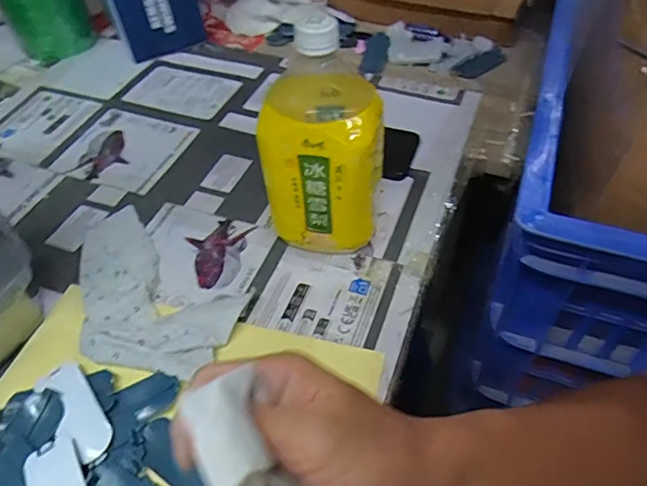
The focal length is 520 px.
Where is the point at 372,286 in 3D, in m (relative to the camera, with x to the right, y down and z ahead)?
(0.043, 0.038, 0.457)

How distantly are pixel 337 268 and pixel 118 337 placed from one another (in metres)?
0.193

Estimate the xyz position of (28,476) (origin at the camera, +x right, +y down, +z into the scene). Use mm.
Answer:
(-193, 153, 337)

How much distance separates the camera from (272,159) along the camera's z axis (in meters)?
0.407

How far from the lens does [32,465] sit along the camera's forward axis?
0.343m

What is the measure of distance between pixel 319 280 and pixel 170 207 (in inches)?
7.10

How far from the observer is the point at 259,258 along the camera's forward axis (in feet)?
1.575

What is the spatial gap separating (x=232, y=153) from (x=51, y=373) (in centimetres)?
29.4

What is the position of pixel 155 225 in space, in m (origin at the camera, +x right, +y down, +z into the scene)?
(-0.166, -0.017, 0.511)

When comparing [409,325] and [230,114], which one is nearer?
[409,325]

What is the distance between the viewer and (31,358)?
0.416 m

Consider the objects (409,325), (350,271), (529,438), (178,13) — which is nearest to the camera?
(529,438)

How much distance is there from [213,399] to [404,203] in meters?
0.344

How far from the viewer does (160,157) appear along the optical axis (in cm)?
58.4

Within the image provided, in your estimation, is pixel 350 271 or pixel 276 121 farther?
pixel 350 271

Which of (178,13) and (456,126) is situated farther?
(178,13)

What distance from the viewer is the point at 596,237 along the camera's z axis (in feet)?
1.211

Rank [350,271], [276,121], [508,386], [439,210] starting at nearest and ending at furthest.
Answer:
[276,121] < [350,271] < [439,210] < [508,386]

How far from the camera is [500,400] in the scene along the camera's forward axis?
0.594 metres

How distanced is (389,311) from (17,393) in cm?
29.9

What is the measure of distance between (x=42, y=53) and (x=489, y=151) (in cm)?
62.0

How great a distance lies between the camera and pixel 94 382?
0.389 m

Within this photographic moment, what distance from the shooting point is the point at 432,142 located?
59.1 centimetres
